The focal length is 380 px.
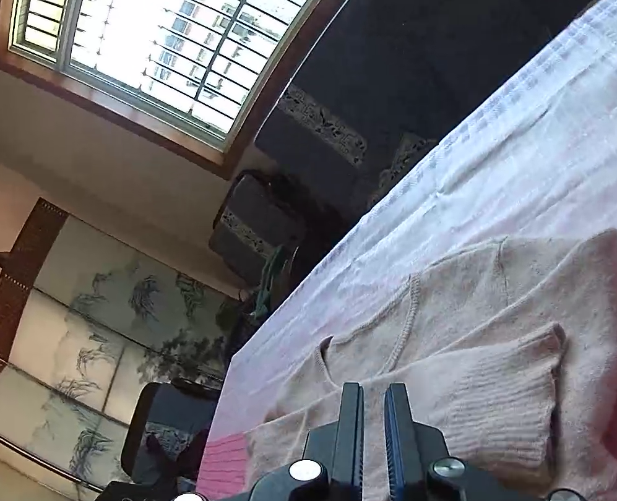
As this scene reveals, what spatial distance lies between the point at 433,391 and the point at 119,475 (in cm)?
206.5

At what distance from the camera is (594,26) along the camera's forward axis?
0.250m

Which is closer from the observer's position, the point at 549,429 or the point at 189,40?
the point at 549,429

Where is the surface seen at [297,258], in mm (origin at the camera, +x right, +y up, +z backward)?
(-37, -27, -1346)

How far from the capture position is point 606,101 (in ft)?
0.682

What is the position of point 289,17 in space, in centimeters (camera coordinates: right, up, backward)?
(-11.8, 100.0, -143.5)

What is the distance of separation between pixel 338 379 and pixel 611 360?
0.921 ft

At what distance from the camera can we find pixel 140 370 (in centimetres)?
200.4

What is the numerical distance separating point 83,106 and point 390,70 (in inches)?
61.78

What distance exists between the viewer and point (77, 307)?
1948mm

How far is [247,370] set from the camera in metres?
0.751

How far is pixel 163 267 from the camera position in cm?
220.8

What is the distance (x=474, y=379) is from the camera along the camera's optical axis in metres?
0.183

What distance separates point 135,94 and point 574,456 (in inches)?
86.73

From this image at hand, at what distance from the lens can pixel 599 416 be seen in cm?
11.1

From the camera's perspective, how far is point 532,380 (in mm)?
146

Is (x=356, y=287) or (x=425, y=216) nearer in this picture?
(x=425, y=216)

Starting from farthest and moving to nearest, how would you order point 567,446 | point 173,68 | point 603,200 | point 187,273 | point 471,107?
1. point 187,273
2. point 173,68
3. point 471,107
4. point 603,200
5. point 567,446

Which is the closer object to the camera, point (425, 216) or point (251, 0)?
point (425, 216)

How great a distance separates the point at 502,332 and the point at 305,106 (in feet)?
4.130

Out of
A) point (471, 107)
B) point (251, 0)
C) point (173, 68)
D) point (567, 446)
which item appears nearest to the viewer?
point (567, 446)

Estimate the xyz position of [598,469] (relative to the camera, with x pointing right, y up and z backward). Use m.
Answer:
(0.108, -0.081, -0.097)

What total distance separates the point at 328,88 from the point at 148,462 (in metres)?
1.699
